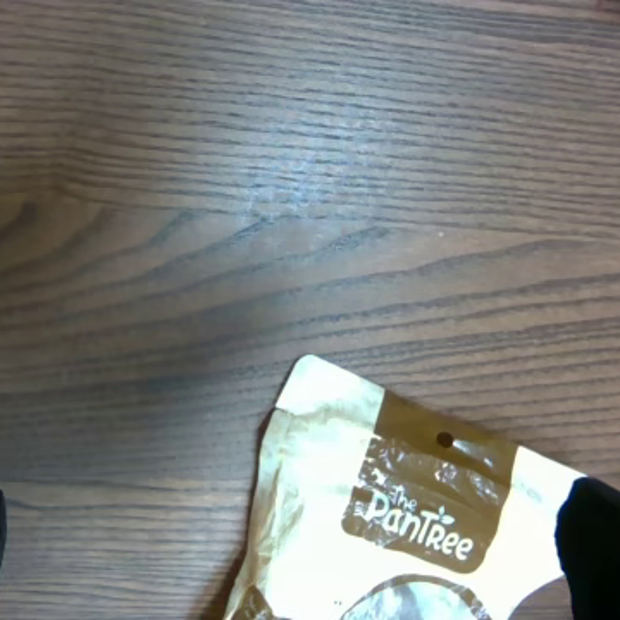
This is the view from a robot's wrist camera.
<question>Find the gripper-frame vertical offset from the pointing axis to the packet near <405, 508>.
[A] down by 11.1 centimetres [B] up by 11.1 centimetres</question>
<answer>A</answer>
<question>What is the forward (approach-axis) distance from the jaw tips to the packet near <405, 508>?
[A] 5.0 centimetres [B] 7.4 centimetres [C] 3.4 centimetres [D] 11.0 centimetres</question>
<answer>D</answer>
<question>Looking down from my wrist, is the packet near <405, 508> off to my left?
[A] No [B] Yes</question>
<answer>A</answer>
